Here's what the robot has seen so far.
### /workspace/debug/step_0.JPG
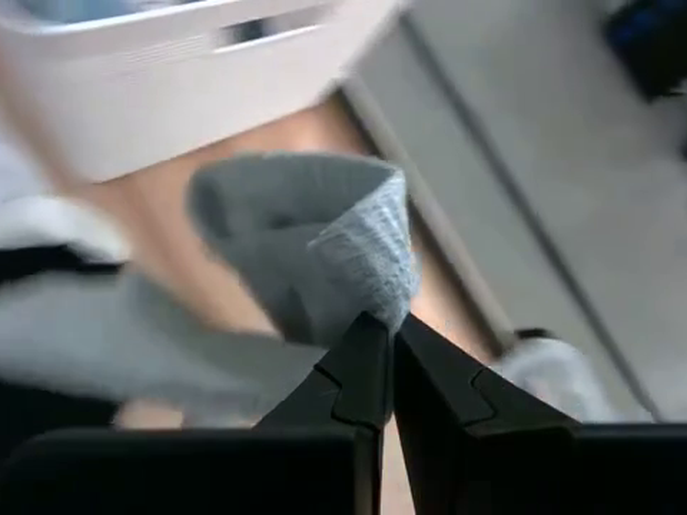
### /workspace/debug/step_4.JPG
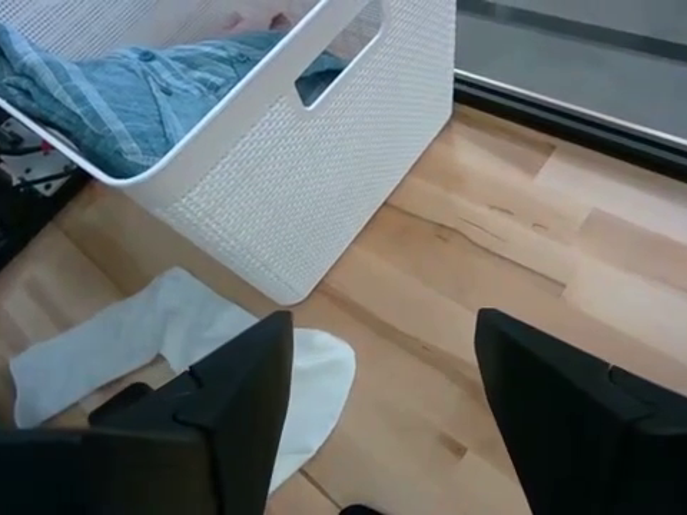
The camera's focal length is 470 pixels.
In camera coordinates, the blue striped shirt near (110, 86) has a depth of thirty-one centimetres.
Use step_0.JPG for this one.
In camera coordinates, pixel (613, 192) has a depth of two hundred seventeen centimetres.
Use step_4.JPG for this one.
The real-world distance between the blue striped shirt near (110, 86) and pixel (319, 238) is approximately eighteen centimetres.
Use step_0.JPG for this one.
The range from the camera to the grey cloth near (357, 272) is ten centimetres.
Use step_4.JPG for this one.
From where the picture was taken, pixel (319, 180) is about thirty-three centimetres away.
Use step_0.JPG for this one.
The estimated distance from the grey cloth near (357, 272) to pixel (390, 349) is two centimetres.
